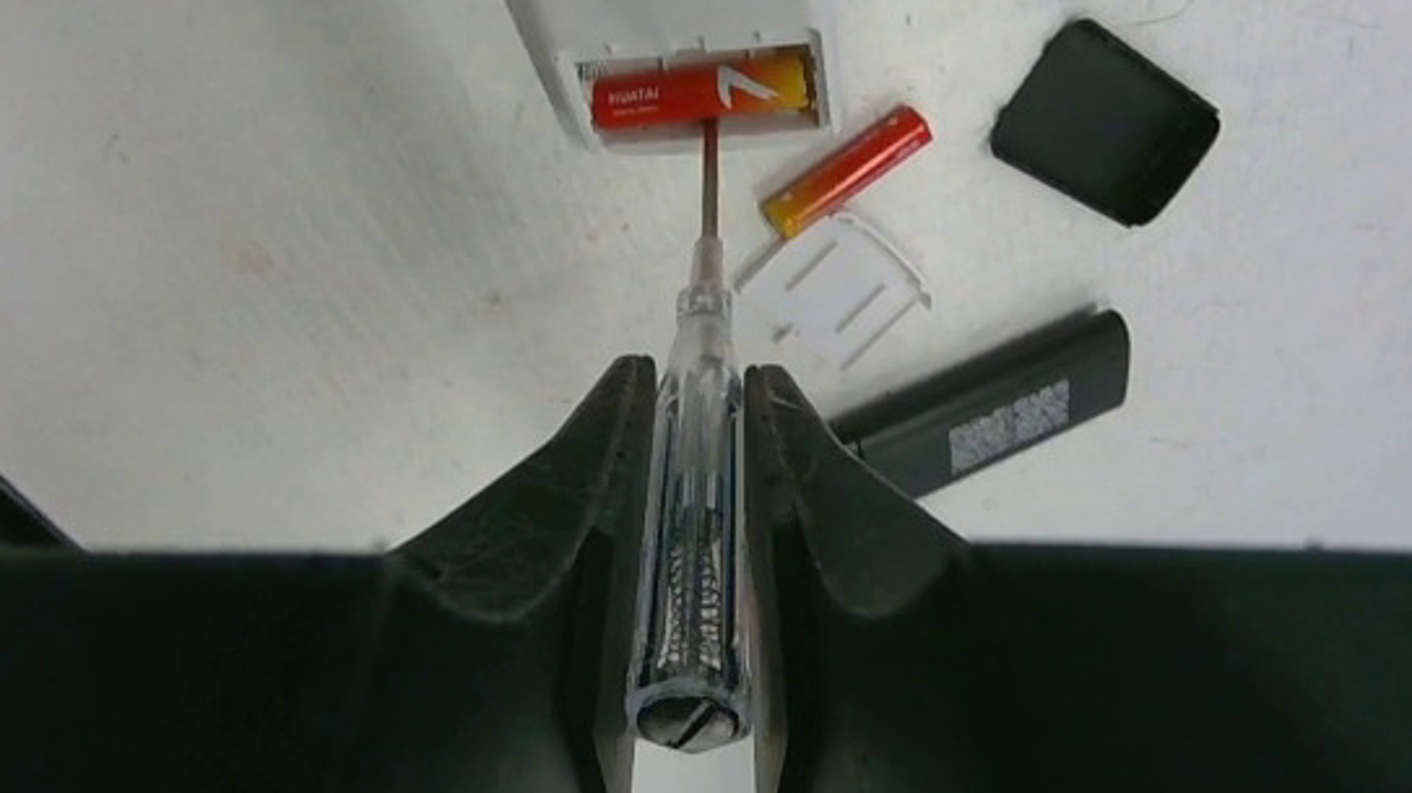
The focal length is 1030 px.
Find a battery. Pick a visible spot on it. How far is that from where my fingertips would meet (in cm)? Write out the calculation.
Where the fingertips would meet: pixel (694, 383), depth ≈ 14.9 cm
Battery: pixel (903, 133), depth ≈ 24.2 cm
Ahead = object depth − fingertip depth = 24.2 − 14.9 = 9.3 cm
Right of the fingertips ≈ 4.7 cm
Down from the fingertips ≈ -4.7 cm
Straight-line distance = √(ahead² + right² + down²) = √(9.3² + 4.7² + (-4.7)²) = 11.4 cm
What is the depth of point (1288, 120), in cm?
30.2
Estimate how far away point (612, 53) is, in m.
0.195
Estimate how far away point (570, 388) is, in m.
0.255
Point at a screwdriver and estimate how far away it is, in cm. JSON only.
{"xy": [687, 674], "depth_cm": 10.7}
